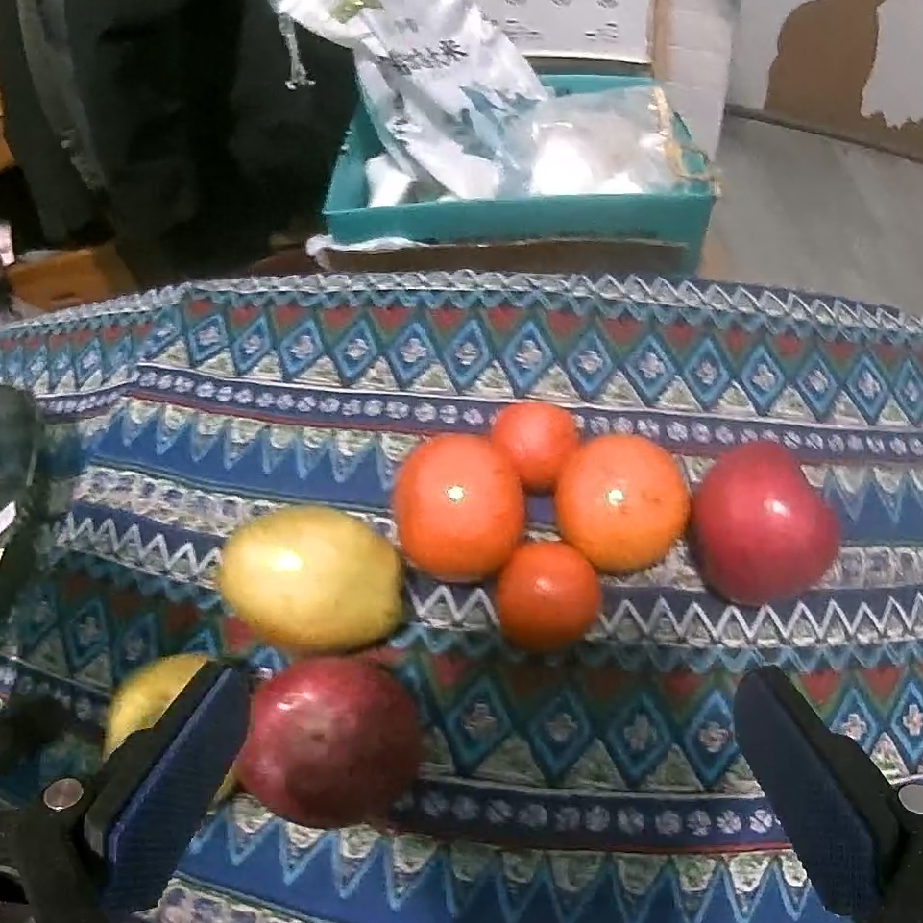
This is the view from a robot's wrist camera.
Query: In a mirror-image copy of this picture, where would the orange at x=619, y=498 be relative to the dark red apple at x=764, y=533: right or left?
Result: right
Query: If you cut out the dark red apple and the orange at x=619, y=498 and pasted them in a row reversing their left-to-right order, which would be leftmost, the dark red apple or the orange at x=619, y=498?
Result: the dark red apple
